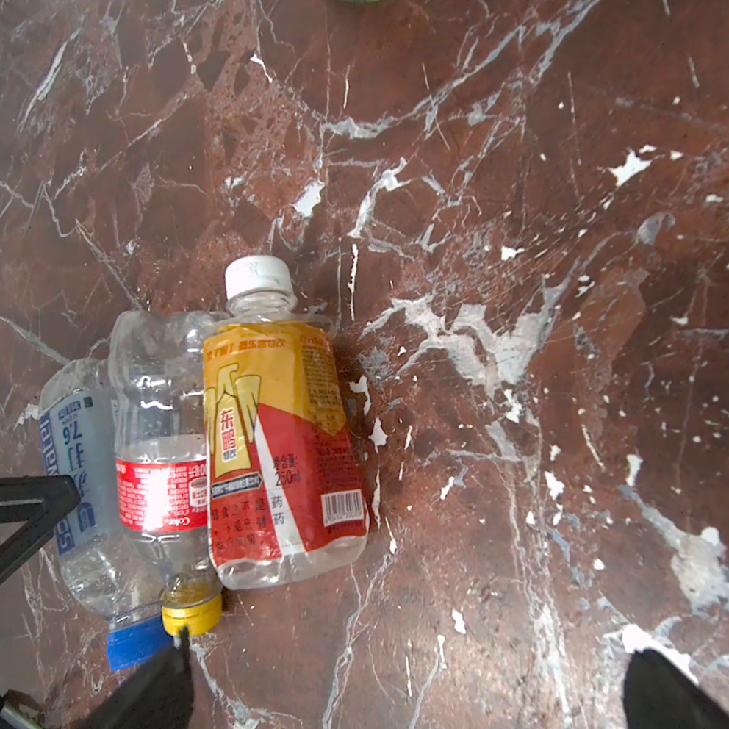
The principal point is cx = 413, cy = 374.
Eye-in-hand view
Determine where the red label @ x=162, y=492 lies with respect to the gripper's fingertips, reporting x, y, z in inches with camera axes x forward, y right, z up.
(5.5, -4.4, 0.2)
